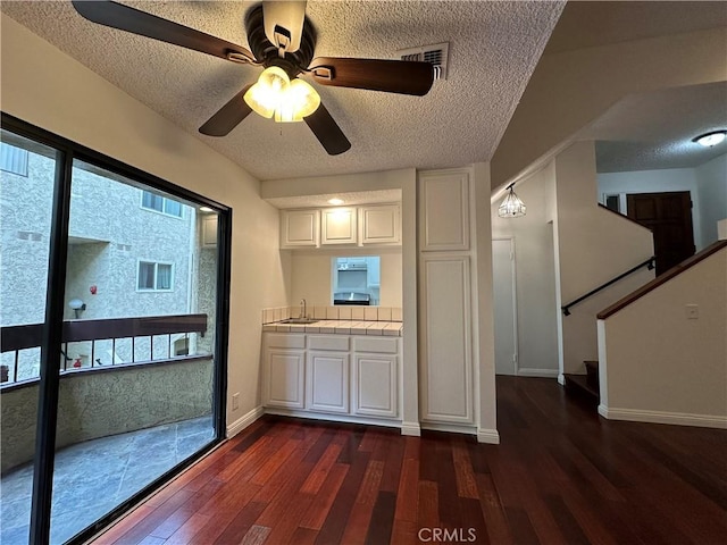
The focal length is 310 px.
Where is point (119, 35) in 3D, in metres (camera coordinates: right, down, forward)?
(-1.10, -1.07, 1.40)

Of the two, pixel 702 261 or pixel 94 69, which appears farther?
pixel 702 261

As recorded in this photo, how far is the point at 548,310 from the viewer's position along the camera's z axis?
4.51 metres

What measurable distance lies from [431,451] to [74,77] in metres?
3.25

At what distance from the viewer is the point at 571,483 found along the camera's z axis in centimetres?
202

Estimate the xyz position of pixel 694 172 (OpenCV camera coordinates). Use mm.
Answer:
(5384, -1635, 5012)

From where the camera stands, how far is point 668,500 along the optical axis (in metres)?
1.85

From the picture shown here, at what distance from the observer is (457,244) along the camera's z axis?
2.80 metres

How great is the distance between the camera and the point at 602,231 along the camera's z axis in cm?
413

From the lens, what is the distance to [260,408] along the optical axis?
312cm

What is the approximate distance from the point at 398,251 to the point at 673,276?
267 cm

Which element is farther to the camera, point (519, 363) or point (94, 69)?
point (519, 363)

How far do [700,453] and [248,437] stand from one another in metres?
3.60

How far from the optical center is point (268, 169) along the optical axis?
290 cm

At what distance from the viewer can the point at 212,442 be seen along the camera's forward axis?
2.50 m

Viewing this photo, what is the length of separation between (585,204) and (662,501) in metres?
3.49

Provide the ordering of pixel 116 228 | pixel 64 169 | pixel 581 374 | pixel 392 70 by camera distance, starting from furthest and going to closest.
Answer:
1. pixel 581 374
2. pixel 116 228
3. pixel 64 169
4. pixel 392 70

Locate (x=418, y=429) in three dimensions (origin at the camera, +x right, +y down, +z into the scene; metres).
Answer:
(0.49, 1.39, 2.73)

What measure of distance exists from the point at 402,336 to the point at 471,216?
1.26 metres

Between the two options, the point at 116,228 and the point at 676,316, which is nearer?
the point at 116,228

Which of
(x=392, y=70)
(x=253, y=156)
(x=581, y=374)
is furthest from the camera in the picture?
(x=581, y=374)

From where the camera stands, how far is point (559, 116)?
2758 mm

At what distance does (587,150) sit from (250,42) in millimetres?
4635
